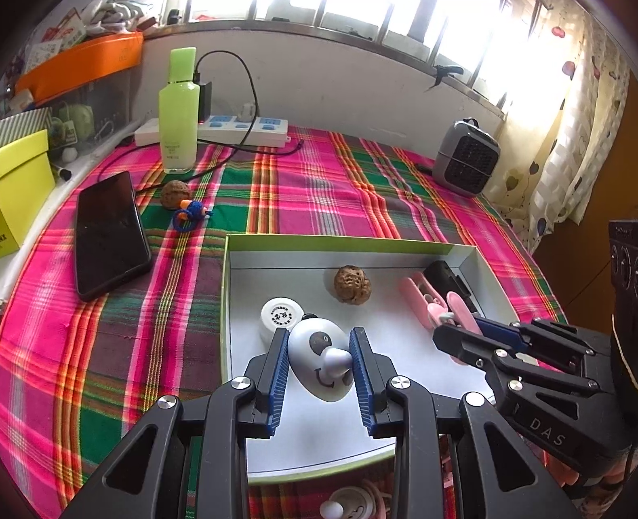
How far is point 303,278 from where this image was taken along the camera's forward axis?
18.9 cm

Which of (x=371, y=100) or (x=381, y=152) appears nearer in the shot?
(x=381, y=152)

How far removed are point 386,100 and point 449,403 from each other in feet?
1.959

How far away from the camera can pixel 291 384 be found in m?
0.135

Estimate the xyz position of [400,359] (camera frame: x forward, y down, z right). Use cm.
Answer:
(16.2, 7.1, 5.9)

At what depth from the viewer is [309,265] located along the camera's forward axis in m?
0.193

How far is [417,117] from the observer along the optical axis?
511mm

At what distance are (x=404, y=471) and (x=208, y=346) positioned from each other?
13.3 cm

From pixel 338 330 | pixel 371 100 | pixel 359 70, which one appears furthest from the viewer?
pixel 371 100

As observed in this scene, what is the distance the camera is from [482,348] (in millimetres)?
112

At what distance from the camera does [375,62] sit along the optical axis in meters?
0.408

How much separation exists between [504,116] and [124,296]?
90.4 cm

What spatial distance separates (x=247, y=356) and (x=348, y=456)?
0.086 meters

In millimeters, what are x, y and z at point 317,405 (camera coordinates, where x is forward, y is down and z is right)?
(129, 86, -1)

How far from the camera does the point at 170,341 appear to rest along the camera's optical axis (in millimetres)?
132

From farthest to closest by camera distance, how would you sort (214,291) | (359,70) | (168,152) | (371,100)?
(371,100) → (359,70) → (168,152) → (214,291)

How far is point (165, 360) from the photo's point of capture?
0.407ft

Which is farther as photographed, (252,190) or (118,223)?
(252,190)

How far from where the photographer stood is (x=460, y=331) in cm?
12.5

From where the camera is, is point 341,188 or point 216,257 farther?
point 341,188

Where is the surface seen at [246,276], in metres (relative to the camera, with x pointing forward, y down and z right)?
(0.179, 0.012, -0.054)

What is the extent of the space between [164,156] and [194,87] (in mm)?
87

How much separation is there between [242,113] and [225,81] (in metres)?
0.169
